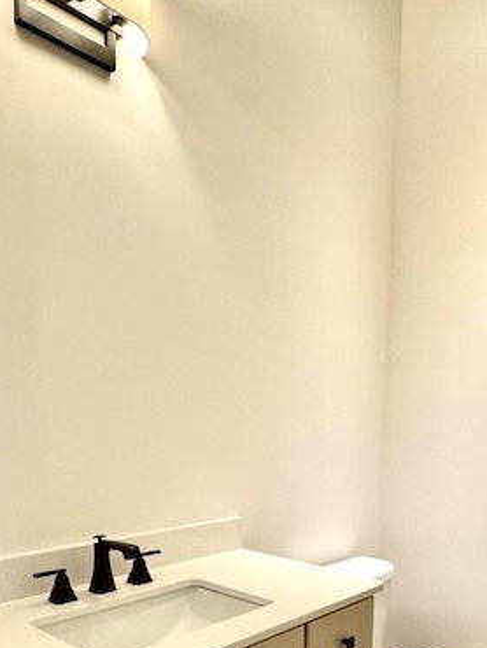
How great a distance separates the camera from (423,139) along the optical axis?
8.00ft

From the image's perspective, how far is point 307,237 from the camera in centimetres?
212

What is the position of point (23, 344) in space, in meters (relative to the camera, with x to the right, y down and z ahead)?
(-0.47, 0.07, 1.40)

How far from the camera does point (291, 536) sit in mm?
1915

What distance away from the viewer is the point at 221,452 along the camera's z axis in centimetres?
175

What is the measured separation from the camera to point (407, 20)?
256cm

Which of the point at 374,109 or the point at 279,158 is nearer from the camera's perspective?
the point at 279,158

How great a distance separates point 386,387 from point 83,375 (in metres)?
1.33

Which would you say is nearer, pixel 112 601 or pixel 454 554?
pixel 112 601

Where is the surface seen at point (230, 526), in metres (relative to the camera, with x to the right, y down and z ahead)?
(-0.04, 0.62, 1.72)

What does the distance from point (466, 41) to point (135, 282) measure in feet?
5.11

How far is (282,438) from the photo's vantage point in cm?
194

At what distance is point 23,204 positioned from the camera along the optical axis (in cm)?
145

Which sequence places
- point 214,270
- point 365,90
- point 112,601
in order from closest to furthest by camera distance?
1. point 112,601
2. point 214,270
3. point 365,90

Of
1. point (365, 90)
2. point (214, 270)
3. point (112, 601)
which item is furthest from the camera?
point (365, 90)

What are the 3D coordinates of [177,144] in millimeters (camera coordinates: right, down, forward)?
(-153, -425, 1776)

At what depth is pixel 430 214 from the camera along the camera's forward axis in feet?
7.79

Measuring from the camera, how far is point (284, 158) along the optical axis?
2.07 meters

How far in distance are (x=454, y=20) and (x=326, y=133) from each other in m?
0.66

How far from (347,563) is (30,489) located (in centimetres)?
112

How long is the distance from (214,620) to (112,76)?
1.32 m

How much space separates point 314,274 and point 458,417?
29.3 inches

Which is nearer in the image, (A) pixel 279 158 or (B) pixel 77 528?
(B) pixel 77 528
